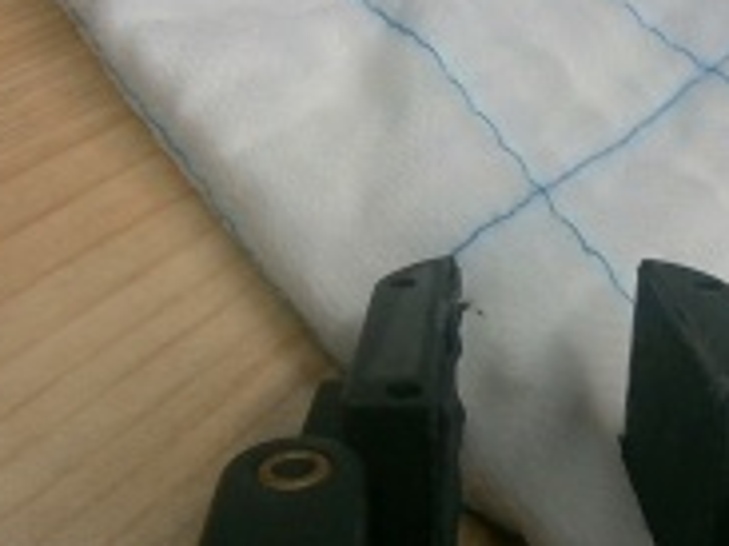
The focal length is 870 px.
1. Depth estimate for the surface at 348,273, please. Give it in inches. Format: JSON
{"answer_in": 5}
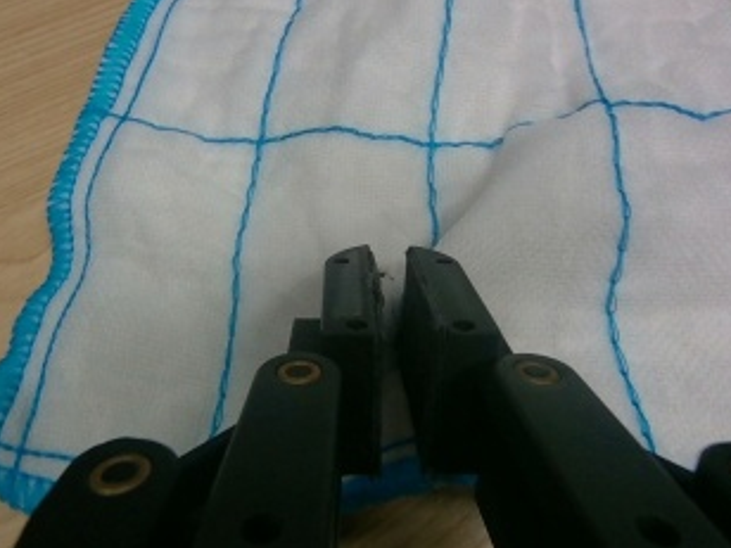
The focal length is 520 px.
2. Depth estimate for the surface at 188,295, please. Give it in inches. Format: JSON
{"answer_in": 5}
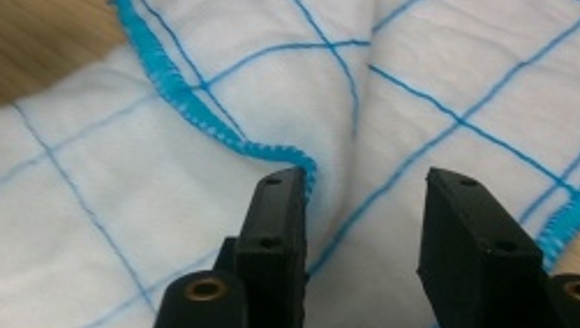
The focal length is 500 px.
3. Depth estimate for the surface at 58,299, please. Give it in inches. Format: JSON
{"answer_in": 5}
